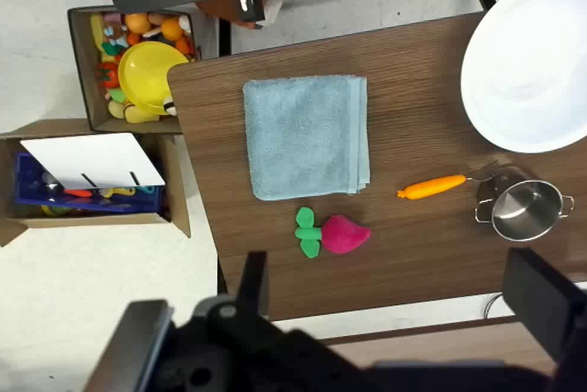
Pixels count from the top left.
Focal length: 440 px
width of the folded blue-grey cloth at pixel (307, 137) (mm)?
170 mm.

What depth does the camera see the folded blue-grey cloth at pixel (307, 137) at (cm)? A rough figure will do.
61 cm.

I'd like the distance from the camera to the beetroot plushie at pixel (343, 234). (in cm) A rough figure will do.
66 cm.

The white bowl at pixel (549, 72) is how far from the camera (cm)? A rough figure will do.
59 cm.

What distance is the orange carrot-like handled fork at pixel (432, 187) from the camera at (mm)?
647 mm.

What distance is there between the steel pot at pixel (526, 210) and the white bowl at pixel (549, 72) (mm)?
193 mm.

